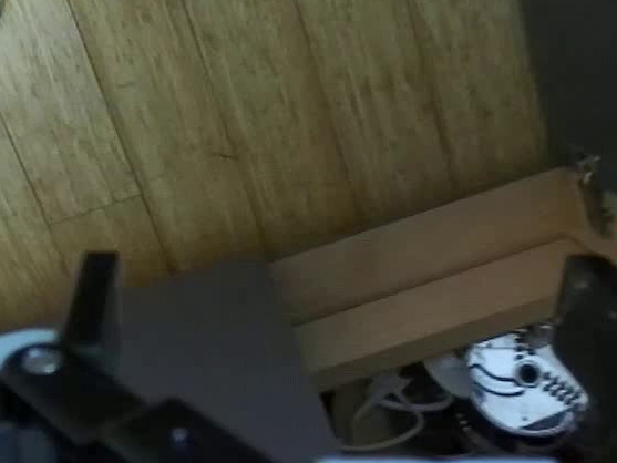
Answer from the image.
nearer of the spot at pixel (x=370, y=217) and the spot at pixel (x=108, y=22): The spot at pixel (x=108, y=22).
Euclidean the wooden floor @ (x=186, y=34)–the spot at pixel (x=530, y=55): 46.1cm.
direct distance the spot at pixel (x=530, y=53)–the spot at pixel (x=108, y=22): 52.4cm.
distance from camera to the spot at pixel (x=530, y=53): 103.7cm.
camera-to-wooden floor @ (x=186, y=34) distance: 103.0cm.
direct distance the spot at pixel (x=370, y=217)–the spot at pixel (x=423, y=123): 15.0cm.
